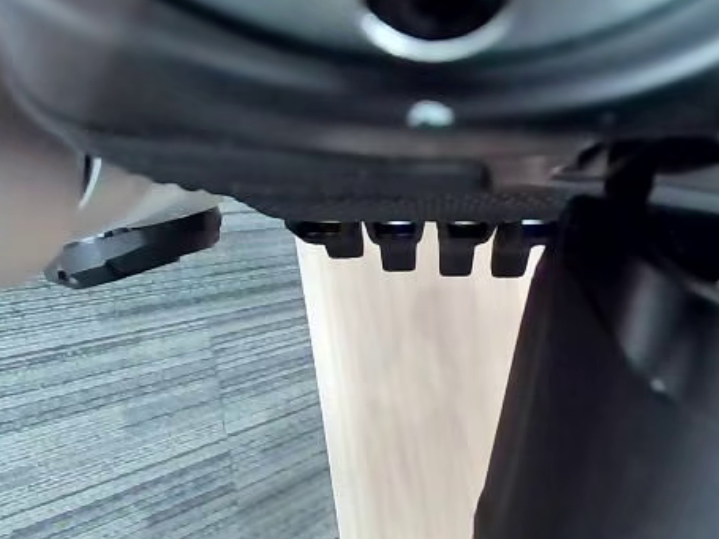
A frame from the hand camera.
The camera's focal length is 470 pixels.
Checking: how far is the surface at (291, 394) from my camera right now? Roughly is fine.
Roughly 60 cm

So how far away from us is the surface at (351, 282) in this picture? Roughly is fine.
Roughly 60 cm

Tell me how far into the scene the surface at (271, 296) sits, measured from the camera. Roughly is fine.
Roughly 59 cm

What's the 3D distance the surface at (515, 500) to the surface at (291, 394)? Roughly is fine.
Roughly 56 cm

